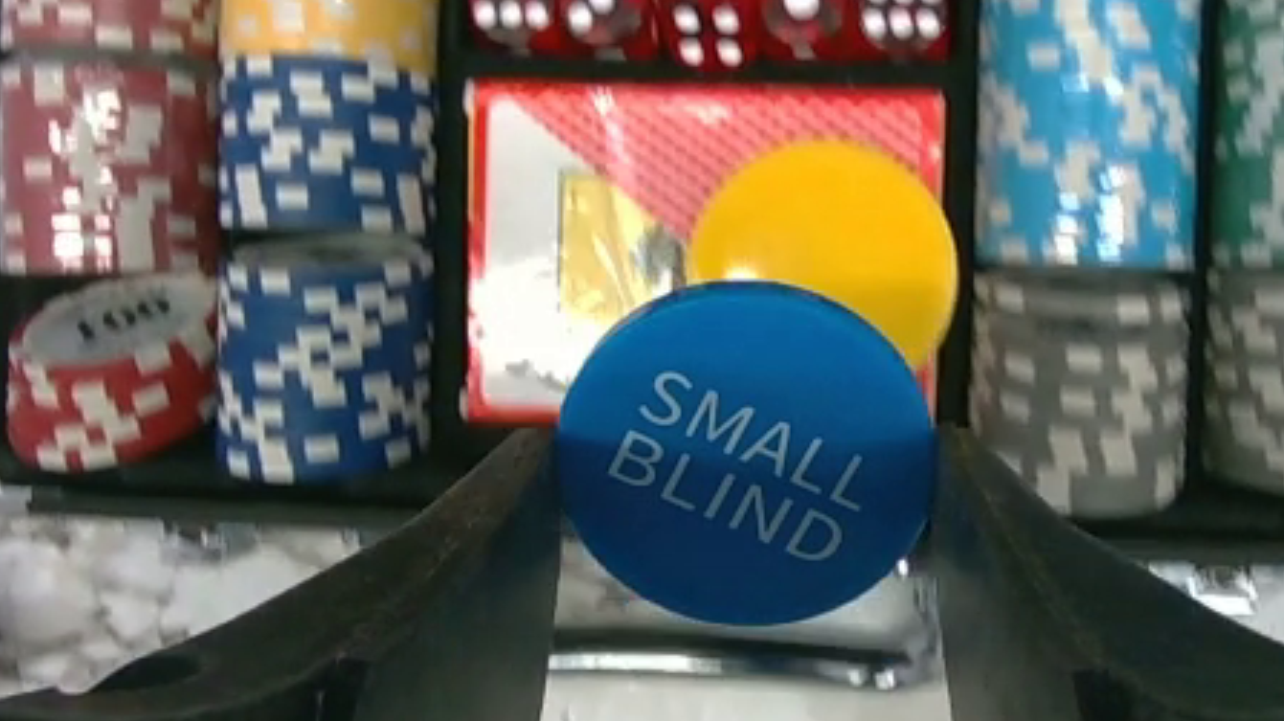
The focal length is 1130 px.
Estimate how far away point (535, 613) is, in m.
0.136
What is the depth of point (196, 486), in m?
0.209
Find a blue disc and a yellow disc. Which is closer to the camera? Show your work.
Blue disc: pixel (742, 438), depth ~ 14.4 cm
Yellow disc: pixel (831, 216), depth ~ 20.8 cm
Depths: 14.4 < 20.8
Answer: blue disc
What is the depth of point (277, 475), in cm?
20.3
